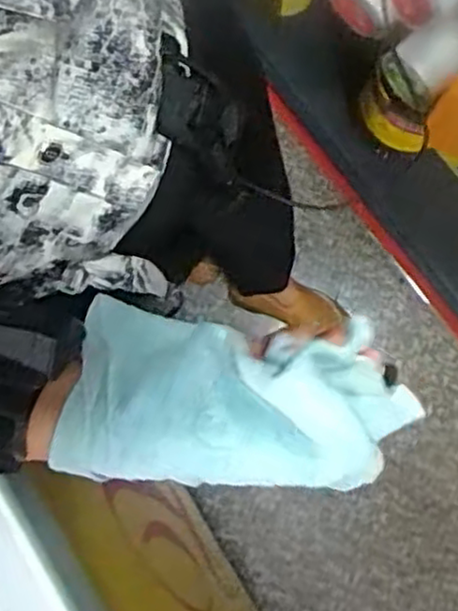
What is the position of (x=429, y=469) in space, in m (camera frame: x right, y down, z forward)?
(0.344, 0.272, 1.252)

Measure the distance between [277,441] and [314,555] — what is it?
0.92m

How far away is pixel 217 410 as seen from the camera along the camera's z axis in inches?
15.43

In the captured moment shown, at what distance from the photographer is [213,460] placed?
39.0 centimetres

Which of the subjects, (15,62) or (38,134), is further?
(38,134)

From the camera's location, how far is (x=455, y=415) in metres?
1.25

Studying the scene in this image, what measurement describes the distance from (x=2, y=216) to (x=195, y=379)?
0.477 ft

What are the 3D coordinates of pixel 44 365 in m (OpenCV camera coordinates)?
(-0.097, 0.029, 0.388)

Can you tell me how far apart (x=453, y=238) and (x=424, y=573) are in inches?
21.51

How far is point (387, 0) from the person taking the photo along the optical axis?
689 millimetres

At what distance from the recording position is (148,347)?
41.4 centimetres

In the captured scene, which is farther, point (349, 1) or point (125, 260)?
point (349, 1)

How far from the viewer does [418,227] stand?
117.8cm

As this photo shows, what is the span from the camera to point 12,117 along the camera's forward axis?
0.918 feet

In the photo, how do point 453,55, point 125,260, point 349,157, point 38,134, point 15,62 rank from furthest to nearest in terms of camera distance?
1. point 349,157
2. point 453,55
3. point 125,260
4. point 38,134
5. point 15,62

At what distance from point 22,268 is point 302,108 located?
957 millimetres

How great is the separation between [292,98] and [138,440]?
3.069ft

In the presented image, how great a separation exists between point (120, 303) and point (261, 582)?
916 mm

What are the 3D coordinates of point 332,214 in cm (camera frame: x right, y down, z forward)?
(19.0, -16.9, 127.1)

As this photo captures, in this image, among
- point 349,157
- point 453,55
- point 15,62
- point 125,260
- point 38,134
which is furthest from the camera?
point 349,157

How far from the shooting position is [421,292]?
125.4 cm

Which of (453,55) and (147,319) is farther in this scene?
(453,55)

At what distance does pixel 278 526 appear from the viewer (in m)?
1.26
